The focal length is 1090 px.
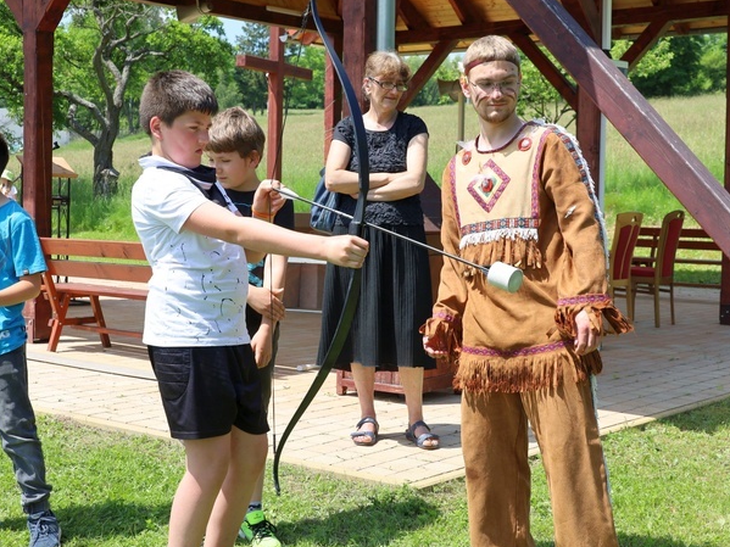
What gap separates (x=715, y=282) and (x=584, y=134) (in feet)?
27.0

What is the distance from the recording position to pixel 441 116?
172 feet

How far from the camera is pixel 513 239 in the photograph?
3266 millimetres

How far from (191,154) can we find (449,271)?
947mm

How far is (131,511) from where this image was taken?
4.17m

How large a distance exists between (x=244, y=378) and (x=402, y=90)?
2.26 m

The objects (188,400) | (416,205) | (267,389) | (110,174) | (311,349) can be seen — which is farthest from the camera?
(110,174)

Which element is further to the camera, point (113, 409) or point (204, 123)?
point (113, 409)

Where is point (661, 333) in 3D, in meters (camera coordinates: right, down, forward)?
(2.57, 0.52, 9.58)

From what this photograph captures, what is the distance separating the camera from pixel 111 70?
3793cm

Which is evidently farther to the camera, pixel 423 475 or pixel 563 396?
pixel 423 475

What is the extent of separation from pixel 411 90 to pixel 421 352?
7.10 m

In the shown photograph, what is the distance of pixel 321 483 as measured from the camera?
446cm

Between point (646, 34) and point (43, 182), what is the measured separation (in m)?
6.93

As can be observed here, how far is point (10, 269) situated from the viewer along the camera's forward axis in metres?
3.82

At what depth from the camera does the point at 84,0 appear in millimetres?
35673

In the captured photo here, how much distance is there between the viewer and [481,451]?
133 inches

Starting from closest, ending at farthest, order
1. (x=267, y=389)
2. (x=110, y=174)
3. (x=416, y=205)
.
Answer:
(x=267, y=389), (x=416, y=205), (x=110, y=174)

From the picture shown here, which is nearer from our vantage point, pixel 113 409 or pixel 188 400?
pixel 188 400

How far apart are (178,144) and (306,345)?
560 cm

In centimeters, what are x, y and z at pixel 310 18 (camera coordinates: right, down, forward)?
(-68, -317, 1351)

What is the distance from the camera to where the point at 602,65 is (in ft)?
15.9

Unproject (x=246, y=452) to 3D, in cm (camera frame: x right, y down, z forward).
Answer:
(-35, 53, 322)
